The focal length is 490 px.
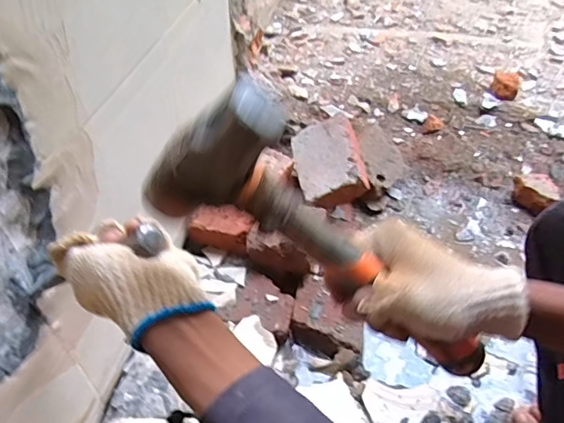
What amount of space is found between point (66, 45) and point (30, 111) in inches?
2.68

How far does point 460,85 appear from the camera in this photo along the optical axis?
111.4cm

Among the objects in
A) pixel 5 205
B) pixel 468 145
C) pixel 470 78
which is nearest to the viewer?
pixel 5 205

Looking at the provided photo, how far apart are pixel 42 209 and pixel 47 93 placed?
0.345 ft

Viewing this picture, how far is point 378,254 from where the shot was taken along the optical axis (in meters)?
0.343

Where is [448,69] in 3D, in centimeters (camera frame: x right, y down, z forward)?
(40.1, -34.3, 117.4)

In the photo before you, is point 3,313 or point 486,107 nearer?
point 3,313

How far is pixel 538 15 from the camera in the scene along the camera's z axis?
4.526 feet

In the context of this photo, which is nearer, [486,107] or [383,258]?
[383,258]

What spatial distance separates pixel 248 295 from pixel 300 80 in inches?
22.56

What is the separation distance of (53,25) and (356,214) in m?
0.603

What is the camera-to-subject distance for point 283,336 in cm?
69.7

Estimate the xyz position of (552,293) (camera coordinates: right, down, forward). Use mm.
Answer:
(187, 57, 335)

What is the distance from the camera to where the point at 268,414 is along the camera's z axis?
12.13 inches

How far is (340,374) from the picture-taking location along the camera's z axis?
67.7 centimetres

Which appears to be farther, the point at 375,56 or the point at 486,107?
the point at 375,56

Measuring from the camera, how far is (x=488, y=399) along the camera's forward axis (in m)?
0.664

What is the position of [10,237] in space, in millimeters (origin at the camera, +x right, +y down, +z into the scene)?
(-235, 23, 420)

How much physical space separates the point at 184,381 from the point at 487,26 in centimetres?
134.2

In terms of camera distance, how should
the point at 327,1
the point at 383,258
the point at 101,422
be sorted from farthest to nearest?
the point at 327,1 > the point at 101,422 > the point at 383,258

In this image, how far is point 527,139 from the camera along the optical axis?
1001mm

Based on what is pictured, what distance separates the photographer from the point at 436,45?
1250 millimetres

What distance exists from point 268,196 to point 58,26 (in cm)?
25.3
